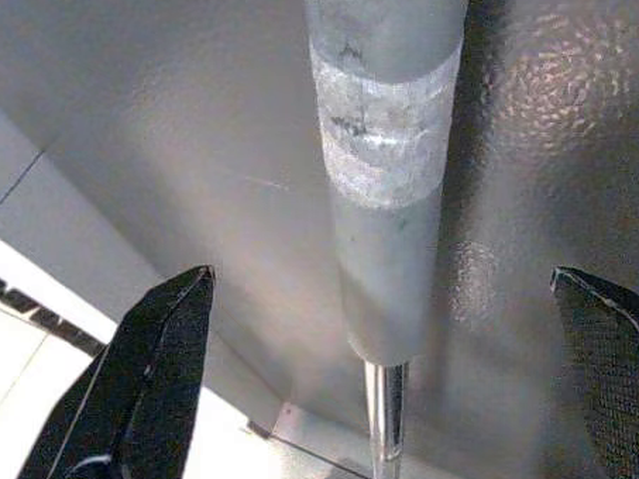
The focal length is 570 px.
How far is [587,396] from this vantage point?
0.10 metres

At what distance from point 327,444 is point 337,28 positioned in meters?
0.71

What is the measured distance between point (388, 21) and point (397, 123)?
0.69 inches

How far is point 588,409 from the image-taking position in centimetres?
10.1

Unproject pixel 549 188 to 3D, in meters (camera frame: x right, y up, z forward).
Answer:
(0.048, 0.011, 0.118)

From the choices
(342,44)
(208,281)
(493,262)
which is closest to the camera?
(342,44)

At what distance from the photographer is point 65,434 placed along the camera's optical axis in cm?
7.2

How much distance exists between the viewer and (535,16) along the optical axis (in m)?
0.09

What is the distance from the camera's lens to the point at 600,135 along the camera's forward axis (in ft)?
0.33

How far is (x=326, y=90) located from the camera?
9.1cm

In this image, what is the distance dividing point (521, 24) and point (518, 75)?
10mm

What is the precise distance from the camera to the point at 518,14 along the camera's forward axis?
0.292 ft

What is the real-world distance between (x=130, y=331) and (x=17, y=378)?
926 mm

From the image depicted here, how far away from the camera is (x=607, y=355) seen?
0.306 feet

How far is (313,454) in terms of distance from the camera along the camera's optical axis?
73.1 cm

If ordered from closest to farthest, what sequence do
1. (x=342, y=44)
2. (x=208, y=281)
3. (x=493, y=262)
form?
(x=342, y=44)
(x=208, y=281)
(x=493, y=262)

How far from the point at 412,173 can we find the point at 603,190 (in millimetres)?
42

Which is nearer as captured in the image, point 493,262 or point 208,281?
point 208,281

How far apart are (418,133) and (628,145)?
41mm

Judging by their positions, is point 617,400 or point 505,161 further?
point 505,161

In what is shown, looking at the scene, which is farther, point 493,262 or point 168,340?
point 493,262

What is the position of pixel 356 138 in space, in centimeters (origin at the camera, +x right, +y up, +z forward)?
(0.6, 1.7, 9.5)

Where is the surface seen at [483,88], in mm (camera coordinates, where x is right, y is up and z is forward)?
(30, 28, 104)
